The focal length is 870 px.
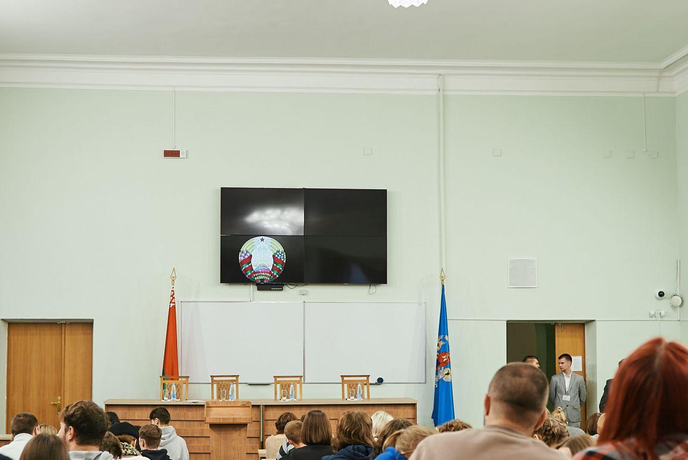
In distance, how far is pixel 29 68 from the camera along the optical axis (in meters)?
10.9

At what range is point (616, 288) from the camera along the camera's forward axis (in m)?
11.5

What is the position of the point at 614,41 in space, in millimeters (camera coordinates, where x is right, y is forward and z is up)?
(3232, 10975, 2238)

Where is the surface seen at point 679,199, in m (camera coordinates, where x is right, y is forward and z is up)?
(4.37, 11.86, 0.37)

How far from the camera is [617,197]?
38.4 feet

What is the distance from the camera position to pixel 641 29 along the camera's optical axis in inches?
418

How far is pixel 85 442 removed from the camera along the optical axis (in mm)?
3597

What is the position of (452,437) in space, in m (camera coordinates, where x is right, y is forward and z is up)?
(0.32, 2.55, -0.61)

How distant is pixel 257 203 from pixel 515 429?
8531 mm

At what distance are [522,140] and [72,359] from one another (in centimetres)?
643

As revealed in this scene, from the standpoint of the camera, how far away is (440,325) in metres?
10.8

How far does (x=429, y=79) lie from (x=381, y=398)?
416 centimetres

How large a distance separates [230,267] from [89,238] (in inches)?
71.0

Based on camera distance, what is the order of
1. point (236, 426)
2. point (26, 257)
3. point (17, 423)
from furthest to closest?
point (26, 257) → point (236, 426) → point (17, 423)

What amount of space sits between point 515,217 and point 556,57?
2057 mm

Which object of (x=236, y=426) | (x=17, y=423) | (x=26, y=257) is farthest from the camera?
(x=26, y=257)

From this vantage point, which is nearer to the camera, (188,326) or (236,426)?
(236,426)

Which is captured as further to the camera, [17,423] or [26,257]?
[26,257]

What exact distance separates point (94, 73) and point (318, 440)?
23.2 feet

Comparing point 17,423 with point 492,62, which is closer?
point 17,423

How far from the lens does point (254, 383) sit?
35.1 ft

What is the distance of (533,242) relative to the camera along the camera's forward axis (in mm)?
11488

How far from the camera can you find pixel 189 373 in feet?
34.9
